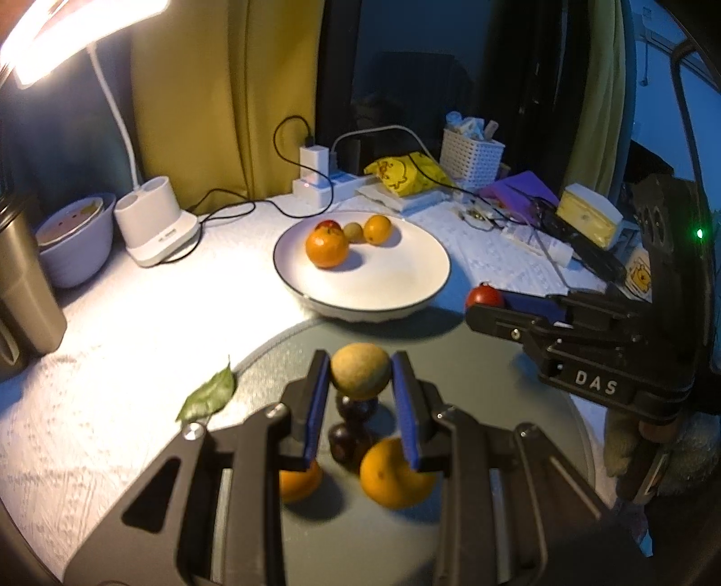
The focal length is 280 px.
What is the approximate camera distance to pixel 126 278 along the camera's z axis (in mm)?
248

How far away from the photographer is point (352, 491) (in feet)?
0.45

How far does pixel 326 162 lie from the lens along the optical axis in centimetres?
39.1

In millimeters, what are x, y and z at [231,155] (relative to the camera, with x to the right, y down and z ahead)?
(-185, -197, 336)

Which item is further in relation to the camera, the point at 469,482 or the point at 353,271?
the point at 353,271

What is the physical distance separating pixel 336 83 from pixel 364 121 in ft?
0.39

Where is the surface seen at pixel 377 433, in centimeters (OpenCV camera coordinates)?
(1.3, 9.5, 16.7)

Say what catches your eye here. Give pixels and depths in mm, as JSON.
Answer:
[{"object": "brown-green fruit", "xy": [361, 369], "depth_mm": 108}, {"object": "round dark mat", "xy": [495, 360], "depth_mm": 218}]

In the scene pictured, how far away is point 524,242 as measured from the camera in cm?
36.5

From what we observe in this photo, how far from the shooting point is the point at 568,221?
371 mm

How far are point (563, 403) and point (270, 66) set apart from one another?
1.681 feet

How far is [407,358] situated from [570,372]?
7.4 cm

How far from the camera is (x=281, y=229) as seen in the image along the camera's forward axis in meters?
0.35

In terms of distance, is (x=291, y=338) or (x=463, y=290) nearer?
(x=291, y=338)

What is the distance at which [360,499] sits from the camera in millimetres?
133

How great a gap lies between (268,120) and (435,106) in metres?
0.48

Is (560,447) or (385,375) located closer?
(385,375)

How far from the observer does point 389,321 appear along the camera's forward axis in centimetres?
24.4
